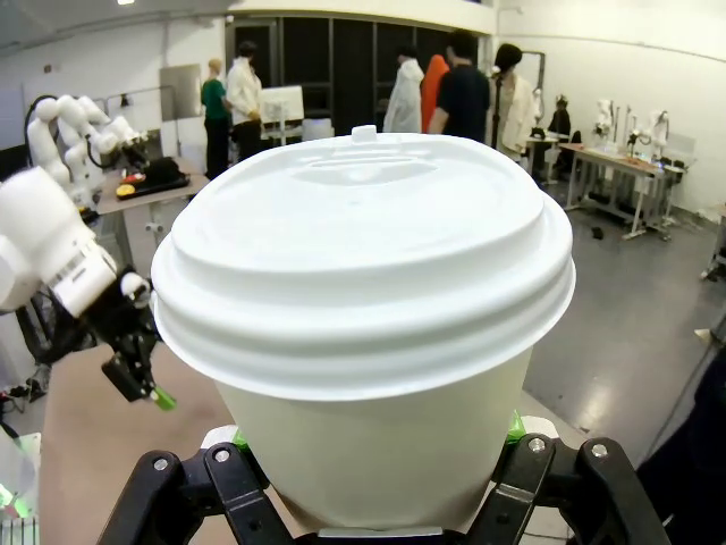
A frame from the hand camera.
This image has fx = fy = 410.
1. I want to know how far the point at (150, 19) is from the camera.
444.1 centimetres
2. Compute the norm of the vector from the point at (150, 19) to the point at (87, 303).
615.3 centimetres
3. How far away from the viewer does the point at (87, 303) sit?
37.1 centimetres
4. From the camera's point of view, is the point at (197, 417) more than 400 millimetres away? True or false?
true
